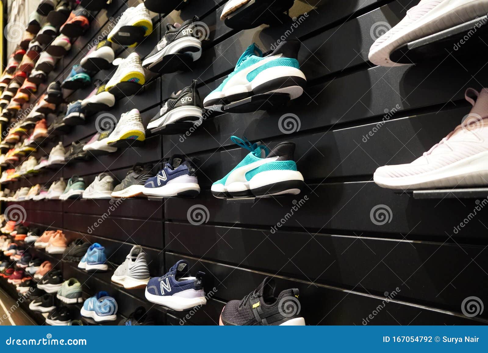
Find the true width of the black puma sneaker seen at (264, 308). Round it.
10 centimetres
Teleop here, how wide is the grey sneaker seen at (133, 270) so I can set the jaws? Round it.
Roughly 11 centimetres.
